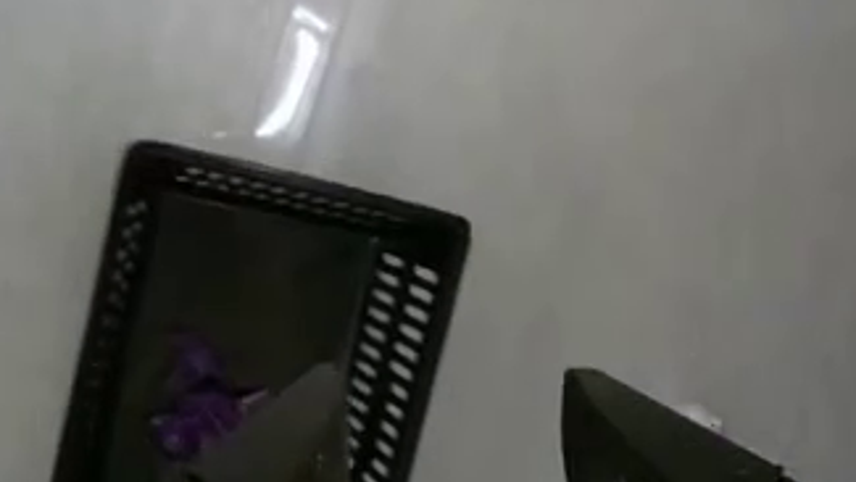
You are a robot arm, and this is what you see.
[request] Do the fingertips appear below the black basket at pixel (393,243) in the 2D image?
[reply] yes
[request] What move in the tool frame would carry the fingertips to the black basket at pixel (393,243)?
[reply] left by 0.6 cm; down by 4.8 cm; forward by 20.0 cm
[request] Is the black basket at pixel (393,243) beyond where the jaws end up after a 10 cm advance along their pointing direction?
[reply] yes
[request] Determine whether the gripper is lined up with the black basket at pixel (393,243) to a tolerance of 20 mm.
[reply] no
